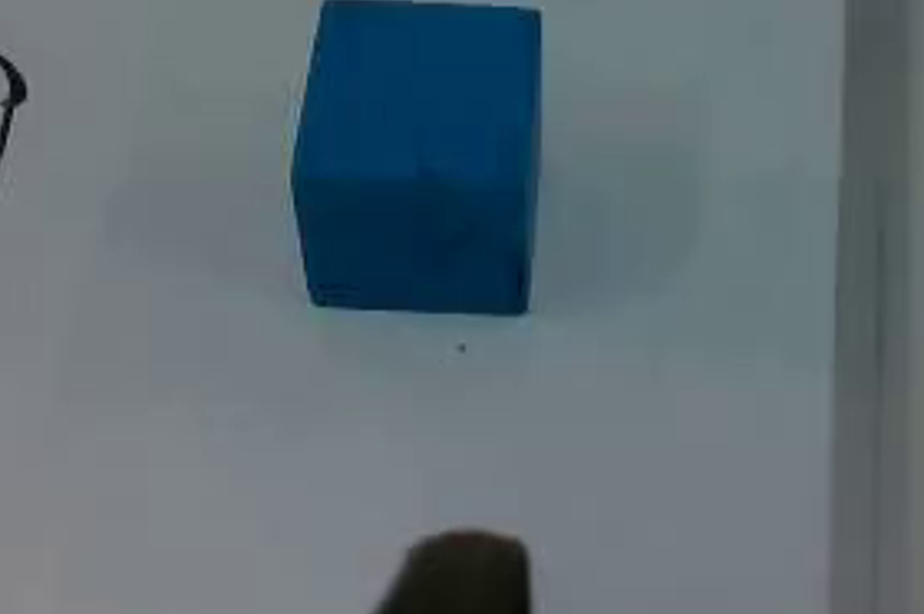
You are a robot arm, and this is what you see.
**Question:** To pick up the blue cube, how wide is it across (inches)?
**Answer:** 2.0 inches

